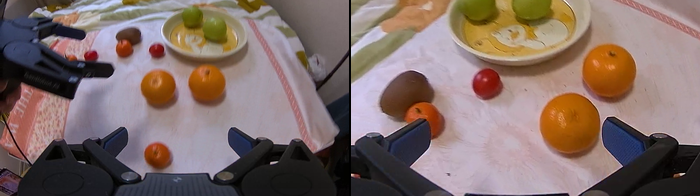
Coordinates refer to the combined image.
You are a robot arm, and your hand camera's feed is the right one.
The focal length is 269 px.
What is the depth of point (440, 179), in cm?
24.1
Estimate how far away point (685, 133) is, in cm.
25.4
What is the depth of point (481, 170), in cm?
24.6
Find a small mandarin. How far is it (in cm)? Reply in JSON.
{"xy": [434, 114], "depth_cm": 27.0}
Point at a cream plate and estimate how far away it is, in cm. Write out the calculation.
Position in the image: (580, 26)
Endpoints: (449, 24), (590, 12)
Apparent span = sqrt((590 - 449)^2 + (24 - 12)^2) = 142 px
True span ≈ 19.2 cm
Depth = focal length * true span / apparent span = 269 * 19.2 / 142 = 36.4 cm
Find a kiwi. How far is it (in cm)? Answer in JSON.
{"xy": [407, 95], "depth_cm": 27.8}
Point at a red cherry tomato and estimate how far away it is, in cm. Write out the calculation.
Position in the image: (487, 84)
Endpoints: (474, 91), (500, 76)
Apparent span = sqrt((500 - 474)^2 + (91 - 76)^2) = 30 px
True span ≈ 3.3 cm
Depth = focal length * true span / apparent span = 269 * 3.3 / 30 = 29.6 cm
